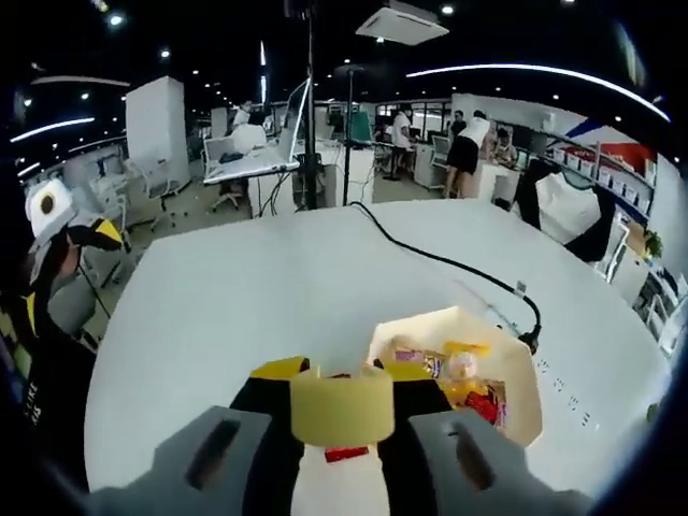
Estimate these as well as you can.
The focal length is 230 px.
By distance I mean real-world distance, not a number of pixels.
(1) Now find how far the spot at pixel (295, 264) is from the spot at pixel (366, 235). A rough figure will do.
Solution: approximately 17 centimeters
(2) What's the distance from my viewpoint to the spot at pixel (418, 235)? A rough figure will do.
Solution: approximately 47 centimeters
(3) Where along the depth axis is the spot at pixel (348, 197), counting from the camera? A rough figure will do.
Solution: approximately 192 centimeters
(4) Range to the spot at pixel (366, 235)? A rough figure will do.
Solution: approximately 46 centimeters
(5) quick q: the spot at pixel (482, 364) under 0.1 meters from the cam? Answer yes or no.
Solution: no
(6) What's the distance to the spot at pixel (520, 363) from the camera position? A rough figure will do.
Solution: approximately 17 centimeters
